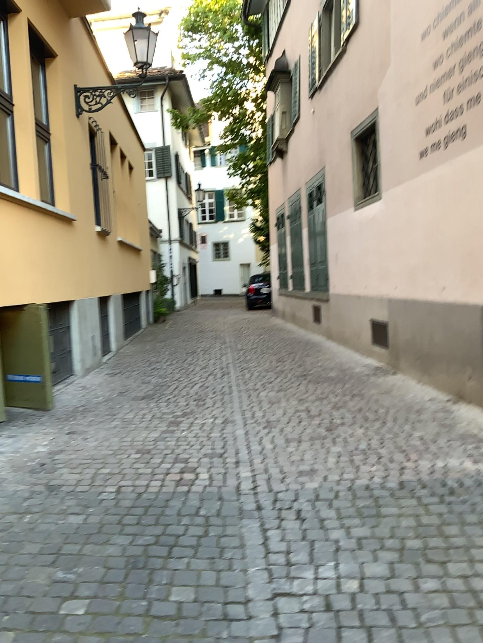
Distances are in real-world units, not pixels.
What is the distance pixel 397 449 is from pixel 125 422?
231cm

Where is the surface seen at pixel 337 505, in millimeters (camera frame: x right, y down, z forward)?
(545, 1075, 3037)

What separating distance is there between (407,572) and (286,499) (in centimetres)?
92

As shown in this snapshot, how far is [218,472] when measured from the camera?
3584 millimetres

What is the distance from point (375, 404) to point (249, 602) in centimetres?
297

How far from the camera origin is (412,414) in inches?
178

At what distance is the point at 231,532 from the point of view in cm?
276

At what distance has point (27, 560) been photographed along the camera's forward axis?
246 cm

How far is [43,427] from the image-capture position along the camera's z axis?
4.55 m

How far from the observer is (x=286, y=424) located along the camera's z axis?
452cm

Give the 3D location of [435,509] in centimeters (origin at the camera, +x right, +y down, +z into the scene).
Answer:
(104, 104, 287)

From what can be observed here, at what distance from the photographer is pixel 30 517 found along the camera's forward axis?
9.52 feet

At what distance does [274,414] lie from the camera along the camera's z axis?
4.81 meters

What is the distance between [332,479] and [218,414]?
67.0 inches

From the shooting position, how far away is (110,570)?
2383 mm

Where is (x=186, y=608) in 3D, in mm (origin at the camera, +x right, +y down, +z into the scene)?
(-216, 1170, 2146)

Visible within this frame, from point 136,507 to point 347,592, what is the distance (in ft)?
4.34
